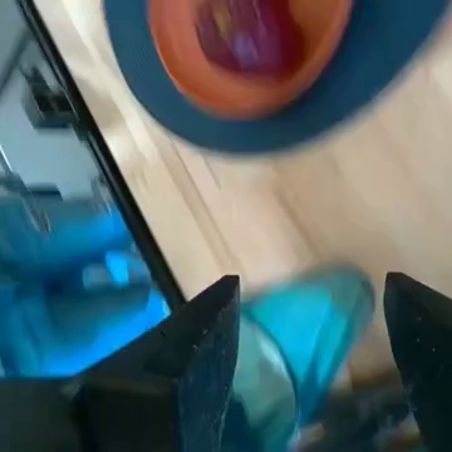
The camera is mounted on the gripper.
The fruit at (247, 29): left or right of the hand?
Confirmed: left.

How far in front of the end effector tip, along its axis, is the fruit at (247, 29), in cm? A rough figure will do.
Estimated 20 cm.

